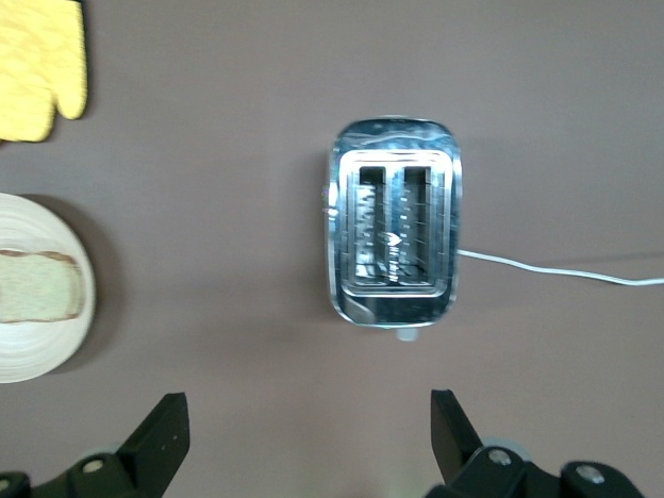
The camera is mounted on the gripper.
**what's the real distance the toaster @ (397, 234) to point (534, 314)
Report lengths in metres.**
approximately 0.344 m

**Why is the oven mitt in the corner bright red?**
The oven mitt isn't red; it is yellow.

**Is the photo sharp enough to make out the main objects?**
Yes, the main objects are clear enough to make out, under soft, fairly even light.

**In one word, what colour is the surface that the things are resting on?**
Grey

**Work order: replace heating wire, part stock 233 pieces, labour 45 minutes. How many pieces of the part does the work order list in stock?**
233 pieces

